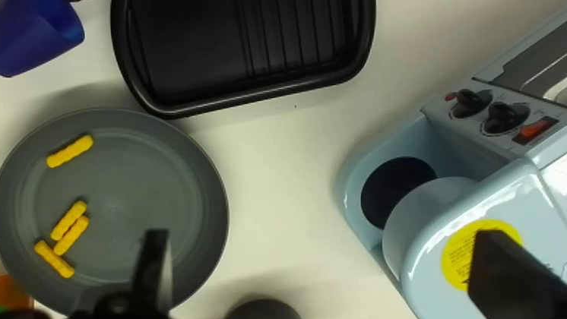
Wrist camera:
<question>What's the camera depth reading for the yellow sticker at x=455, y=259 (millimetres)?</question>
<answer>It's about 459 millimetres away.</answer>
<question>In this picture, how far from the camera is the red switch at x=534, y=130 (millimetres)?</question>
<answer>Its depth is about 462 millimetres.</answer>
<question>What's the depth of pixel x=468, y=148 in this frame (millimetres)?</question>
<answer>529 millimetres from the camera.</answer>
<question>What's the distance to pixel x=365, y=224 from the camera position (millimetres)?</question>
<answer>Approximately 629 millimetres.</answer>
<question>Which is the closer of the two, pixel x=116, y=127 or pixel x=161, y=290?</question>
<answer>Pixel x=161, y=290, it seems.</answer>
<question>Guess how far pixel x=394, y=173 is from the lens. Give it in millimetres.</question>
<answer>613 millimetres or so.</answer>
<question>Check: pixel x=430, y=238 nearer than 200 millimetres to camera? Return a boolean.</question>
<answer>False</answer>
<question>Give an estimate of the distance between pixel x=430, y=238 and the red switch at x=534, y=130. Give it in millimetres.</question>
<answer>About 116 millimetres.</answer>
